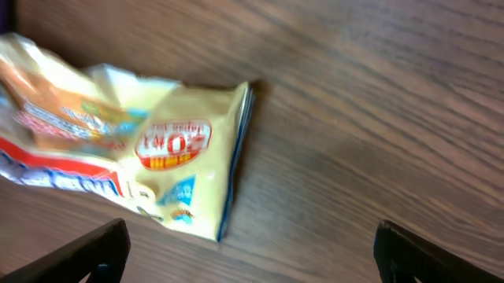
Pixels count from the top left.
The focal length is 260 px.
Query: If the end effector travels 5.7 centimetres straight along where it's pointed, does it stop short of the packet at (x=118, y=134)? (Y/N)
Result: Y.
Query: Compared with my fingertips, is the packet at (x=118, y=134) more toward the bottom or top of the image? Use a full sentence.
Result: The packet at (x=118, y=134) is closer to the top edge than the fingertips.
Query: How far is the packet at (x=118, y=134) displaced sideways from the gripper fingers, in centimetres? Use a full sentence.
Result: Measured sideways from the fingers, the position of the packet at (x=118, y=134) is 8.8 centimetres to the left.
